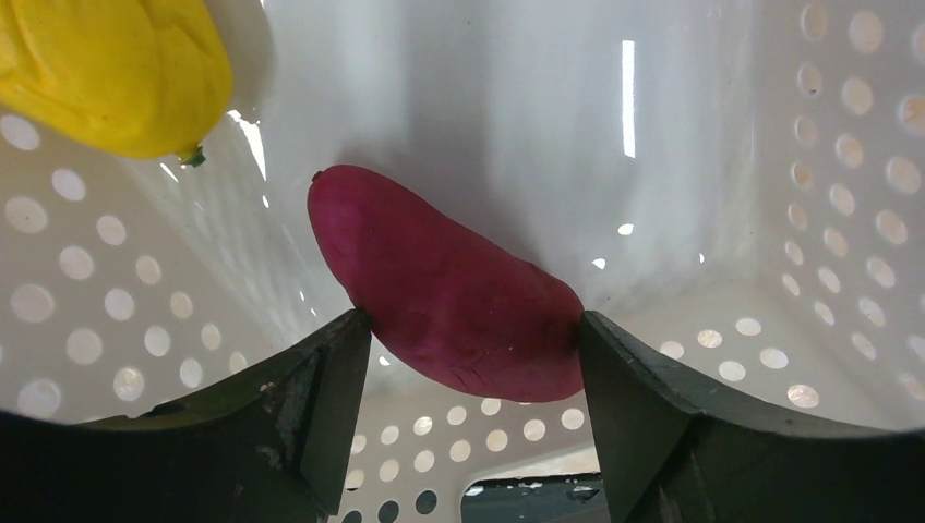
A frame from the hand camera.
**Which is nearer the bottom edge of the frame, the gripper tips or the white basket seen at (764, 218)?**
The gripper tips

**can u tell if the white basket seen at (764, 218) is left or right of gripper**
Right

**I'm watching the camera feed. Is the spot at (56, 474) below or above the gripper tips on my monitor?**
Below

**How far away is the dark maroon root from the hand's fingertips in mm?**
Approx. 23 mm

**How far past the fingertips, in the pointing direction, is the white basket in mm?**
Approx. 38 mm

